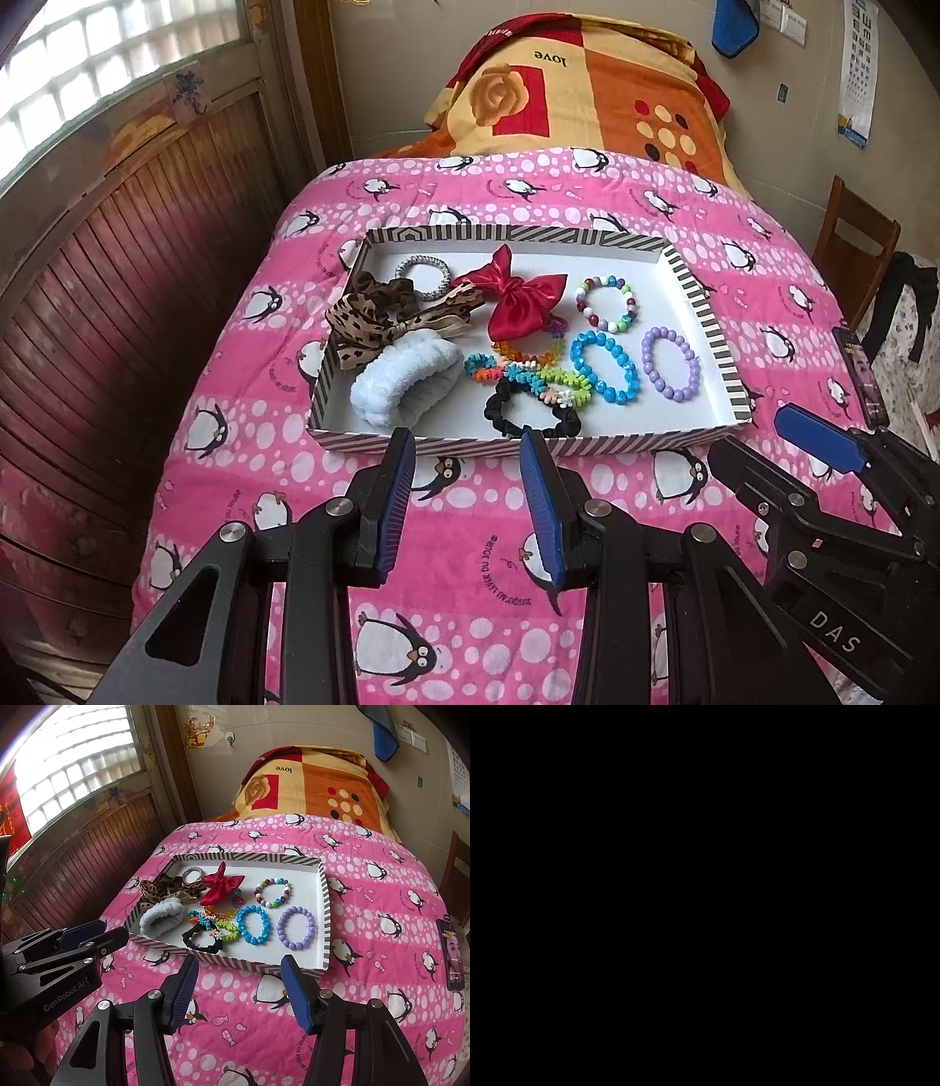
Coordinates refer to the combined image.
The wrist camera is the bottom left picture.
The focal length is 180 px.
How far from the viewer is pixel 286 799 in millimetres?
446

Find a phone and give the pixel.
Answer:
[454, 954]

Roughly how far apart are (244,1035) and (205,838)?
47.9 cm

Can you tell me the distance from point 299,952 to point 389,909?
20.9 centimetres

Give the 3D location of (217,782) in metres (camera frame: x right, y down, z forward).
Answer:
(-0.088, -0.588, 0.655)

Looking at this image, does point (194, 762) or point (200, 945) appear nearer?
point (200, 945)

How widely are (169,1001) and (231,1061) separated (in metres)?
0.16

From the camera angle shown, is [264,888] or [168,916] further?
[264,888]

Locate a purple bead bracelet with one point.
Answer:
(295, 928)

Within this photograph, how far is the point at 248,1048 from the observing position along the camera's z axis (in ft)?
0.55

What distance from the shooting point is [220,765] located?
0.58 m

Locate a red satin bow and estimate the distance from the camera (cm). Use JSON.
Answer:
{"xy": [221, 887], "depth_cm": 30.1}

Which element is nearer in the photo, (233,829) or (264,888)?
(264,888)

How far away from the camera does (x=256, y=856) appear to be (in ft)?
1.16

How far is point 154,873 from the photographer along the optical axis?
1.367 feet

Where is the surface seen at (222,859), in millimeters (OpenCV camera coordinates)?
(-30, -115, 381)

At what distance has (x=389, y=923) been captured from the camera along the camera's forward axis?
23.5cm

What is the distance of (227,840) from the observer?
453mm

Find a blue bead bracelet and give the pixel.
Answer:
(254, 928)

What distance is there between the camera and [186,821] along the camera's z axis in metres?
0.74

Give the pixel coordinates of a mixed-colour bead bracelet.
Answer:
(273, 893)

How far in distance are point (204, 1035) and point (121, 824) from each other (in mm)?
642

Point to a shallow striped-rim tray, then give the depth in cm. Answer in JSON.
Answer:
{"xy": [326, 916], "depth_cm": 23.7}
